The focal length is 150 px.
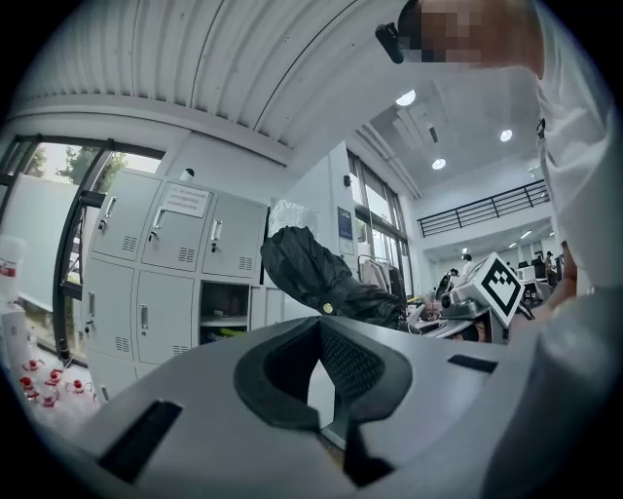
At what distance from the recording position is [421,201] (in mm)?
5317

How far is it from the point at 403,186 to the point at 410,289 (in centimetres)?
379.5

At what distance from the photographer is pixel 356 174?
333.8 centimetres

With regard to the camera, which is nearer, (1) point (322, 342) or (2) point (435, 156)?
(1) point (322, 342)

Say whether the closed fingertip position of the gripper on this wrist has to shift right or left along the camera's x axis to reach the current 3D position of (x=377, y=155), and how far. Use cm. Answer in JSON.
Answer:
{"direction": "right", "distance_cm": 192.5}

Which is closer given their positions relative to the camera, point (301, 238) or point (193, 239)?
point (301, 238)

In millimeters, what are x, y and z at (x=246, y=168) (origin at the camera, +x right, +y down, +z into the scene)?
(-667, -804, 1302)

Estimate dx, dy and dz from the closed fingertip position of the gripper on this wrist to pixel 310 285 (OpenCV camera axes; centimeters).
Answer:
(-1.2, -0.5, 7.7)

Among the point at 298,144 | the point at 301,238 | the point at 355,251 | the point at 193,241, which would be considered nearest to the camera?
the point at 301,238

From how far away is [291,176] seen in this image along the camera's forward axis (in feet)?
5.409

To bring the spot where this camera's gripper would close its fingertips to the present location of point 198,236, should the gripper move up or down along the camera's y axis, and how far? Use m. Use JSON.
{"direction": "up", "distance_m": 0.110}

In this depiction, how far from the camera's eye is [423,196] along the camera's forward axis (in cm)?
524.2

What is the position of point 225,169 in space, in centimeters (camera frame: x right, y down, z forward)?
(-81.9, -73.6, 115.8)

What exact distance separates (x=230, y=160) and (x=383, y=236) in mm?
3512

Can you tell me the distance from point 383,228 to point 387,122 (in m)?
2.981

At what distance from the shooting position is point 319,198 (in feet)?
6.162

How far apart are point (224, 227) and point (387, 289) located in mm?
1987

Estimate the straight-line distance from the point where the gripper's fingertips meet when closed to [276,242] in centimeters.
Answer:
13.2

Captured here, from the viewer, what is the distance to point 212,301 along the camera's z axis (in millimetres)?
872

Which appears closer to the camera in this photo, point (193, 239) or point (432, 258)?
point (193, 239)

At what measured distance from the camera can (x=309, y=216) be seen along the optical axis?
45.55 inches

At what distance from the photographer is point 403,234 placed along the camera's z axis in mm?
4458

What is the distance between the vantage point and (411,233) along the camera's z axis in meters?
4.668

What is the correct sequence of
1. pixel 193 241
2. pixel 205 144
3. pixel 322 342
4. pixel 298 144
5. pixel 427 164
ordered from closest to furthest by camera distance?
pixel 322 342
pixel 193 241
pixel 205 144
pixel 298 144
pixel 427 164

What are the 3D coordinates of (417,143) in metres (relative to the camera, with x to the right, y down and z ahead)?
(3.275, -3.283, 3.475)

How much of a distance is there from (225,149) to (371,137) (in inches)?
149.06

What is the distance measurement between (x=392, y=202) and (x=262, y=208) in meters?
5.076
